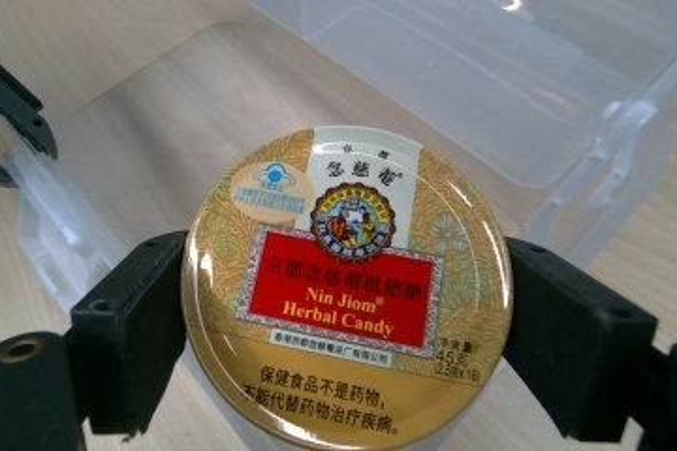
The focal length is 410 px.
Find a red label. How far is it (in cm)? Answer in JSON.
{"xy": [362, 299], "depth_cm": 7.9}
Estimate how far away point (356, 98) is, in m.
0.30
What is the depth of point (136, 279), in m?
0.07
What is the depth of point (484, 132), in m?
0.28
